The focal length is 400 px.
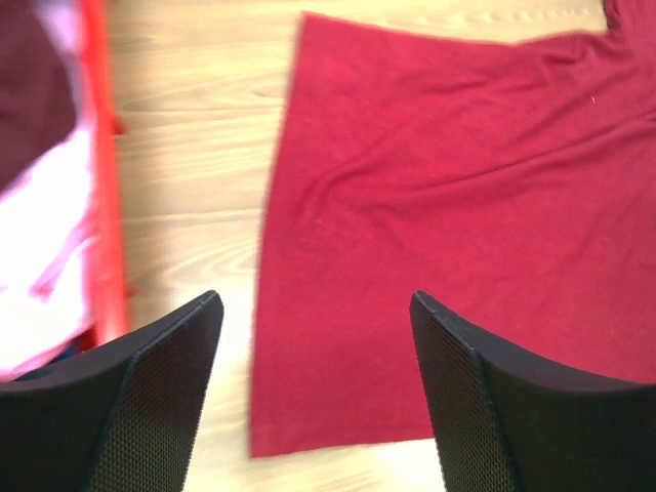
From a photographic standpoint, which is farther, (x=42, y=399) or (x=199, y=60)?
(x=199, y=60)

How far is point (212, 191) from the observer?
1.209 feet

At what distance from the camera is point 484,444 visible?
0.081 meters

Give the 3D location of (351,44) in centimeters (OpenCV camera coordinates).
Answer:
(2.2, -22.1, 42.7)

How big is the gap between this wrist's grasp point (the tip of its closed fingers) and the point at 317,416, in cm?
22.1

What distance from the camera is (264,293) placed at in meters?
0.353

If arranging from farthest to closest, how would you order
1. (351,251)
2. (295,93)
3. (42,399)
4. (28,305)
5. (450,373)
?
(295,93) → (351,251) → (28,305) → (450,373) → (42,399)

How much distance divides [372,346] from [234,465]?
148 millimetres

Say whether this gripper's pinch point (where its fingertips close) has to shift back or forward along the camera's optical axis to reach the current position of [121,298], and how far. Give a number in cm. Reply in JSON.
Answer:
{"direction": "forward", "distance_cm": 11.8}

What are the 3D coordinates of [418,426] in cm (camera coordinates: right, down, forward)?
(7.6, 15.2, 34.6)

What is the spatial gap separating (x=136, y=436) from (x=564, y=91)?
53.0 cm

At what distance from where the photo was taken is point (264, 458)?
1.060 feet

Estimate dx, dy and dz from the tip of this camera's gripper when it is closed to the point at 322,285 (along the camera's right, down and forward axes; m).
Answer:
(-0.001, 0.012, 0.213)

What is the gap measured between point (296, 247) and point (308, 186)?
0.061 metres

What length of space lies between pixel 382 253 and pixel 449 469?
0.278 meters

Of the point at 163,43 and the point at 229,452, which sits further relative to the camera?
the point at 163,43

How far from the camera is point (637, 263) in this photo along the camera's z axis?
416mm

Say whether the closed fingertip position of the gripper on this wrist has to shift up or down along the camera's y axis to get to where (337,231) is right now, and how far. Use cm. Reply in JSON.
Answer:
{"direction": "up", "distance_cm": 3.7}

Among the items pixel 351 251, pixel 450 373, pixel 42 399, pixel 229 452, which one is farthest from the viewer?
pixel 351 251

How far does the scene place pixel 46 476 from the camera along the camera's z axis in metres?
0.064

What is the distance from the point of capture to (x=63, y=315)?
10.88 inches

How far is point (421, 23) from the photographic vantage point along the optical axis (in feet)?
1.481

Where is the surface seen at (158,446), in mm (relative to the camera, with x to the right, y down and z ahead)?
(-42, 48, 97)

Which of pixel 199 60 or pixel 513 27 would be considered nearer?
pixel 199 60

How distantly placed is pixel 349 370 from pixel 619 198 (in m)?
0.350

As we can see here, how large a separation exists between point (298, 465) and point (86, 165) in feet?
0.927

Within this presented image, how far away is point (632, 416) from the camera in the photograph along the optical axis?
0.147 feet
